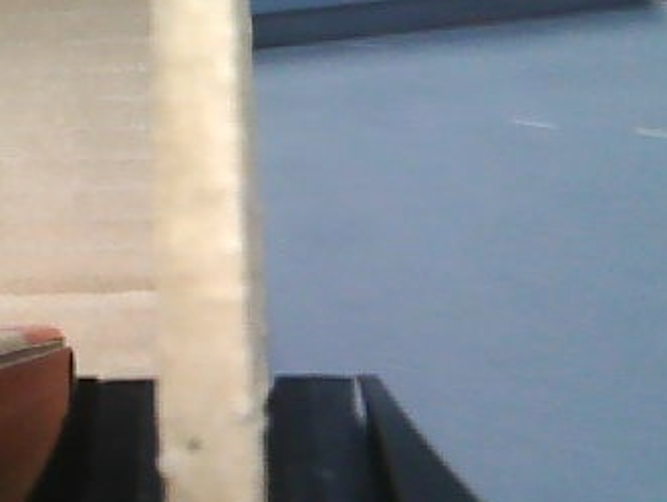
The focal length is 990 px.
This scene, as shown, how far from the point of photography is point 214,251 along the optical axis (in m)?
0.076

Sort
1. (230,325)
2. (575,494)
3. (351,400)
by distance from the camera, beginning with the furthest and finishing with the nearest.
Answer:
(575,494) > (351,400) > (230,325)

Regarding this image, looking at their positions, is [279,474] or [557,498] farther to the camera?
[557,498]

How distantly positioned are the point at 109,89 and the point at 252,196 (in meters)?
0.207

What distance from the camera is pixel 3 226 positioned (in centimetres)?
26.9

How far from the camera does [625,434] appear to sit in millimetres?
609

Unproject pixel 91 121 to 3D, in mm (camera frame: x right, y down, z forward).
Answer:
(-68, -36, 273)

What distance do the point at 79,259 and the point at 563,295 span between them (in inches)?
19.00

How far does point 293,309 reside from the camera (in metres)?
0.700

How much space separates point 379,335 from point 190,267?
2.010 ft

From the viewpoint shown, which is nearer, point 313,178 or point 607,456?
point 607,456

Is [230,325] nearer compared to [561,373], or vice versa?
[230,325]

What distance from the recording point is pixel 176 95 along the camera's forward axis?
0.078 metres

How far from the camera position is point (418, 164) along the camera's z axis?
0.800m

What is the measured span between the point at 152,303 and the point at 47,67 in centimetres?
7.2

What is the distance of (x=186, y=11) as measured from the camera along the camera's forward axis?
0.079m

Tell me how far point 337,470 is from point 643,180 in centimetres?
73.0

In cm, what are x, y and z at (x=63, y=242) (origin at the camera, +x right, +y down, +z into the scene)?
(-7.4, -0.2, 27.1)

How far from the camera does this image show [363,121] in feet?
2.741

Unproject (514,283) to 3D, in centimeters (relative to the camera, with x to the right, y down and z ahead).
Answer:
(12.4, 2.1, 71.2)

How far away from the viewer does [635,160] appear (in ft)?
2.614

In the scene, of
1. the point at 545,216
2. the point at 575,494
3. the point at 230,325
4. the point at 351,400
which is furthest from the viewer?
the point at 545,216

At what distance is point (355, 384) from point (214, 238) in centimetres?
3.8
